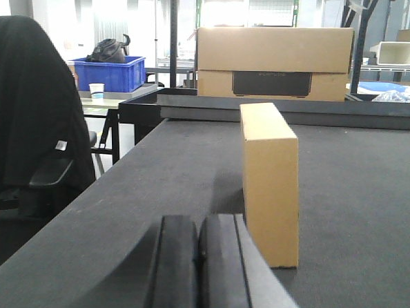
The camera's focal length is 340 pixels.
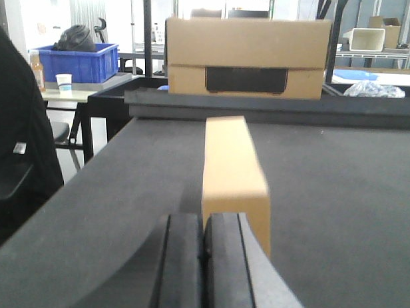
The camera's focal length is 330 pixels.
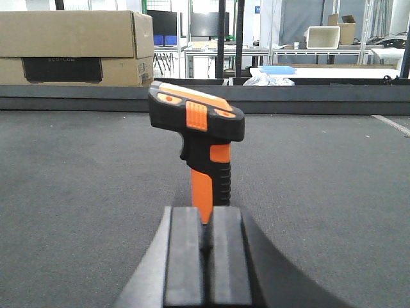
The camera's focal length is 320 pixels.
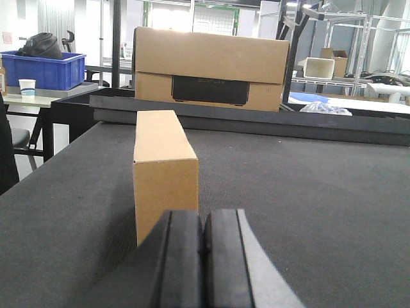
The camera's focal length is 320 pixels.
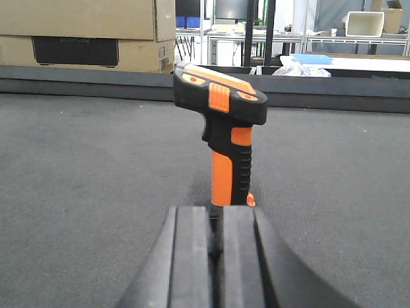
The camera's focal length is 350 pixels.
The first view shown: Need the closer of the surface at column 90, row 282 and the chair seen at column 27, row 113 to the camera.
surface at column 90, row 282
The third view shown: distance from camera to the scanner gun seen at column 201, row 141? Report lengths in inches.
13.0
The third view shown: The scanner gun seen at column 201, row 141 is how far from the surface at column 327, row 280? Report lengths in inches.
7.4
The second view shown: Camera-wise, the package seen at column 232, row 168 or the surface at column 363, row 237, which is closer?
package seen at column 232, row 168
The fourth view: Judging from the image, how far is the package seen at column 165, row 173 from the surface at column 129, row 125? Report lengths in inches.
29.9
